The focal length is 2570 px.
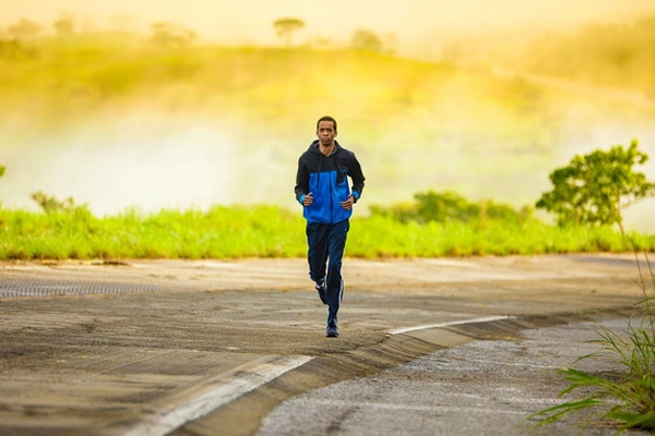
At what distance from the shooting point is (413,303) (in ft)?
118

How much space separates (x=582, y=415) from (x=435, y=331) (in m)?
9.99

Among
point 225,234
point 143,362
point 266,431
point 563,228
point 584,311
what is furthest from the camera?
point 563,228

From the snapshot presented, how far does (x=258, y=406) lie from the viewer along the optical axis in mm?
15805

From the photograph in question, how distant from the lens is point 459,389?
19141 millimetres

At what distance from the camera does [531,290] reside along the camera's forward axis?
46.2m

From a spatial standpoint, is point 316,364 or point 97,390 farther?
point 316,364

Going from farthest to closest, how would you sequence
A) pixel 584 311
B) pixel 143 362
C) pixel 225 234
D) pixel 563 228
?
1. pixel 563 228
2. pixel 225 234
3. pixel 584 311
4. pixel 143 362

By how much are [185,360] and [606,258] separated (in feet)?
153

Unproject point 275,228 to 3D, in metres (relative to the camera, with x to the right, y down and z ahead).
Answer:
(-1.23, 0.25, 61.03)

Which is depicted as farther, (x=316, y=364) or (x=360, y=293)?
(x=360, y=293)

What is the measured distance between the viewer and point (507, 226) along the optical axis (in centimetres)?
7287

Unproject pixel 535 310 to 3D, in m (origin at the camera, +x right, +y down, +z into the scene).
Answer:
(3.01, 1.34, 37.19)

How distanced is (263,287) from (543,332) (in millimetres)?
9411

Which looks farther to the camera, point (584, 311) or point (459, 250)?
point (459, 250)

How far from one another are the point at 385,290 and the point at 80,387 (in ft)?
84.7

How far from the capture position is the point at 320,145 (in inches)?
940

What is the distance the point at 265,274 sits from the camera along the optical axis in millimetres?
45594

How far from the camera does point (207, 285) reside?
39.0 m

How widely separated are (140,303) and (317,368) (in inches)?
438

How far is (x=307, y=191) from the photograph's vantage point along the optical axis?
79.0 ft

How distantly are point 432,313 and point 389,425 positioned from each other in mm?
17598

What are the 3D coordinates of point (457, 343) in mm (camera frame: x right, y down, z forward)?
(1336, 1292, 26312)
